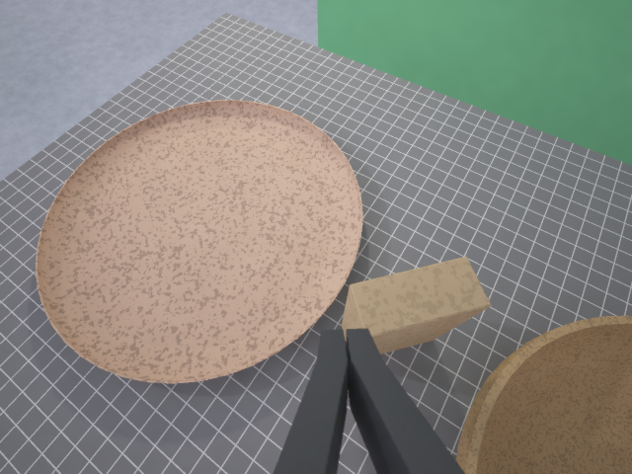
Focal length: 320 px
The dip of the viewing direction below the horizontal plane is 63 degrees.
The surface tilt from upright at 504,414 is 51 degrees.
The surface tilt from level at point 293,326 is 26 degrees.
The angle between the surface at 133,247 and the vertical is 90 degrees.
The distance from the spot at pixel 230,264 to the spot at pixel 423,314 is 166 mm.
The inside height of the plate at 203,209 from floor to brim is 16 mm.
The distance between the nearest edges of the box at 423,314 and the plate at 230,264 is 13 mm.
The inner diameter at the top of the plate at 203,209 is 265 mm.
